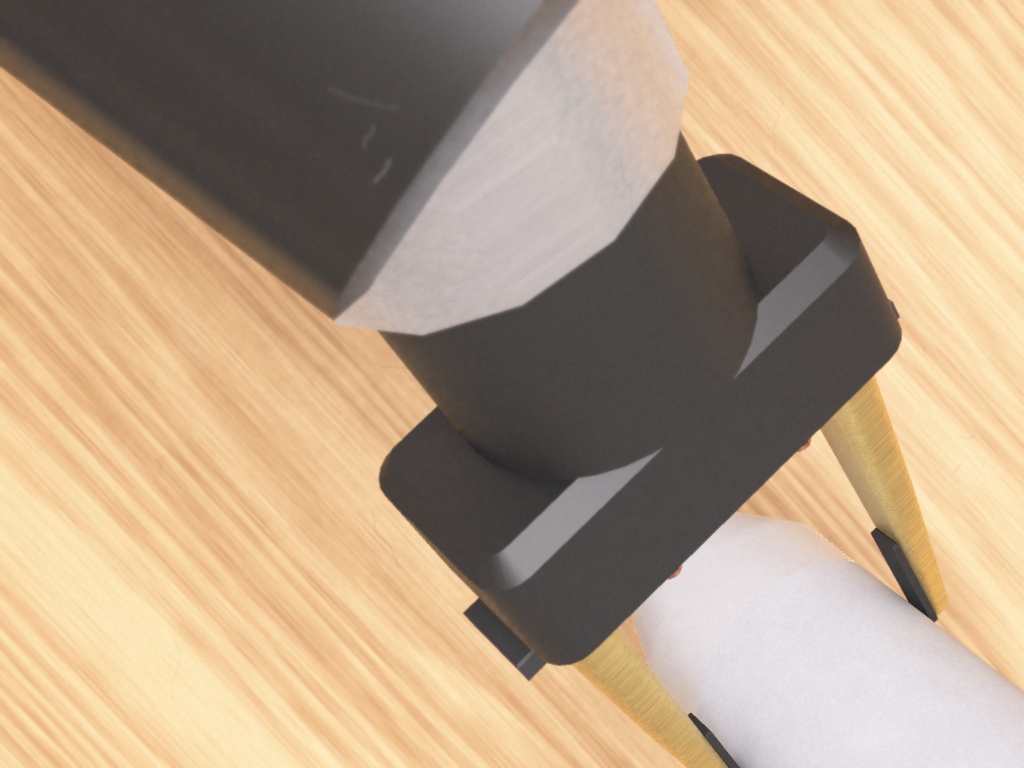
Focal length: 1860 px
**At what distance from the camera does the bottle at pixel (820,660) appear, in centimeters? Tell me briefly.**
The camera is 40.9 centimeters from the bottle at pixel (820,660).

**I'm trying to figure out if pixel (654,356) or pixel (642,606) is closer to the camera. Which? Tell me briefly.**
Pixel (654,356) is closest.

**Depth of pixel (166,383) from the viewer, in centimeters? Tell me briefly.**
That's 59.7 centimeters.

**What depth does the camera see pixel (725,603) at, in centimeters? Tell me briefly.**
About 42.8 centimeters from the camera.

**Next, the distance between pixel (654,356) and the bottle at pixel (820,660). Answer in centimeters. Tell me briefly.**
My estimate is 13.9 centimeters.

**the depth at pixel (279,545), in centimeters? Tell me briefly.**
60.0 centimeters or so.

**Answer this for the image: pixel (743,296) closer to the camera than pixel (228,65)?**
Nope.

